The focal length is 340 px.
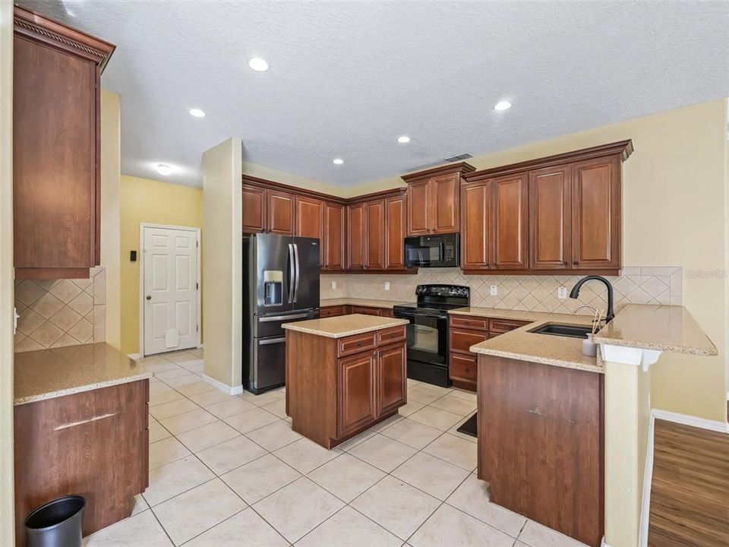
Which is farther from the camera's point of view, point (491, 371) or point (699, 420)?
point (699, 420)

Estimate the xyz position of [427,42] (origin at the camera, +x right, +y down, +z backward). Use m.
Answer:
(0.40, -1.47, -2.14)

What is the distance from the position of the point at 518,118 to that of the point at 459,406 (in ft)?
9.44

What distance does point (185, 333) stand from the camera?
5.69 metres

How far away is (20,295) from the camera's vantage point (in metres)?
2.16

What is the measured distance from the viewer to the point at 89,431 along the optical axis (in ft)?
5.49

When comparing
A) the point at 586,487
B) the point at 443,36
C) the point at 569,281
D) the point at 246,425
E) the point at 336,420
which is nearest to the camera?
the point at 586,487

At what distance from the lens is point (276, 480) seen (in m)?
2.18

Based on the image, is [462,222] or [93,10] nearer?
[93,10]

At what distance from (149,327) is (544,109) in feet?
19.5

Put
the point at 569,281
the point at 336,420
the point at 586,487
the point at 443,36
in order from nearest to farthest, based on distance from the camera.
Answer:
the point at 586,487 < the point at 443,36 < the point at 336,420 < the point at 569,281

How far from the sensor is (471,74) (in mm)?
2488

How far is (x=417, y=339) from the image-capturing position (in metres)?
4.27

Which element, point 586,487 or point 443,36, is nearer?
point 586,487

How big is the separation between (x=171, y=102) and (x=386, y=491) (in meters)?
3.48

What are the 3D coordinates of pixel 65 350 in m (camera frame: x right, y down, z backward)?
(-1.99, 0.51, -2.23)

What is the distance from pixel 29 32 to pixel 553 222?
4063 millimetres

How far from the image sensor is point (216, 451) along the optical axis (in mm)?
2539

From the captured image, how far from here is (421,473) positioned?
2.25 m

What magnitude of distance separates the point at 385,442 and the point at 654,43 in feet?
10.9

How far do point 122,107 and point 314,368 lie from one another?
2881 millimetres

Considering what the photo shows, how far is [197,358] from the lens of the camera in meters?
5.23

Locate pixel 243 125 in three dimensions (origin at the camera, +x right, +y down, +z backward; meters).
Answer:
(-1.23, -1.49, -3.40)
